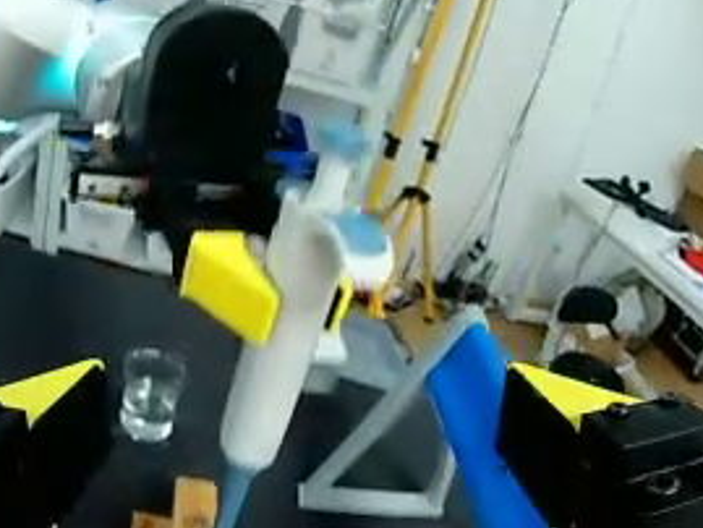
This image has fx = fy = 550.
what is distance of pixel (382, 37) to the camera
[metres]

2.18m

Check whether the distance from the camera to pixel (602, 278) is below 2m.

no

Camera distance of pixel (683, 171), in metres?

3.00m

